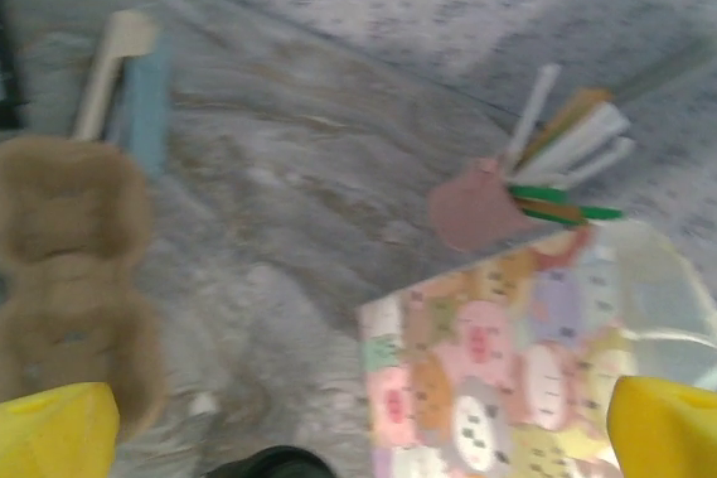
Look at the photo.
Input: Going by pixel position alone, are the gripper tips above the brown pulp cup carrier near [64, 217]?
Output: No.
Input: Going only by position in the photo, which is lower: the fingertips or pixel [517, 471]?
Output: Pixel [517, 471] is lower in the photo.
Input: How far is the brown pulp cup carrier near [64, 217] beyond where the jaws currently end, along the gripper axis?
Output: 26.6 cm or so.
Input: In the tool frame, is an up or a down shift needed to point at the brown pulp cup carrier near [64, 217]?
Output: It's down in the gripper's frame.
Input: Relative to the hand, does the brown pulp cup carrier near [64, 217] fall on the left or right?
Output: Left for the brown pulp cup carrier near [64, 217].
